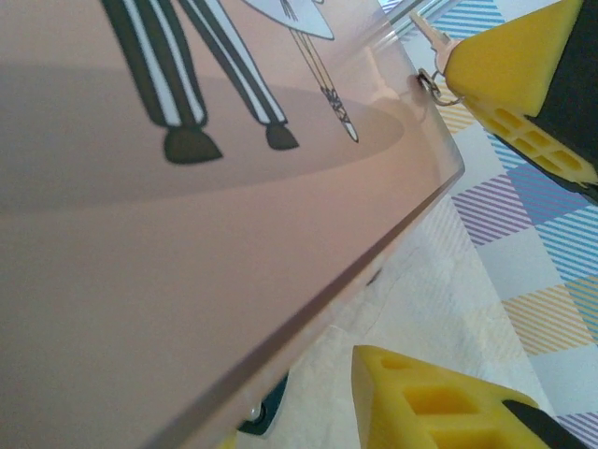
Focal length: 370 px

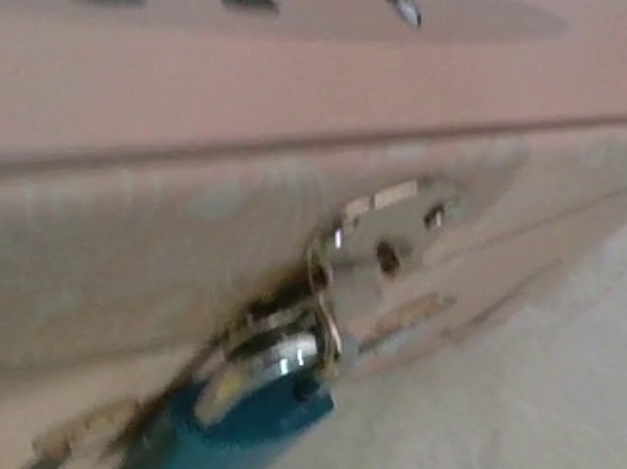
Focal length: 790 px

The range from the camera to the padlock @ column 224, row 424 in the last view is 10.2 cm.
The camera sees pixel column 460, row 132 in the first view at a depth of 57.8 cm.
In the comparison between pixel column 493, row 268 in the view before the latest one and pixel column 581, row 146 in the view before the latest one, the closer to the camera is pixel column 581, row 146 in the view before the latest one.
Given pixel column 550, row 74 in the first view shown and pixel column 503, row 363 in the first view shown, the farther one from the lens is pixel column 503, row 363 in the first view shown.
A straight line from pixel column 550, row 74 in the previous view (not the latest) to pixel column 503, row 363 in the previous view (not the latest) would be 36.9 cm long.
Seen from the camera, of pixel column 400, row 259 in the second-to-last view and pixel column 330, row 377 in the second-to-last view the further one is pixel column 400, row 259 in the second-to-last view.
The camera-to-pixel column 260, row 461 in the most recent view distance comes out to 11.7 cm.
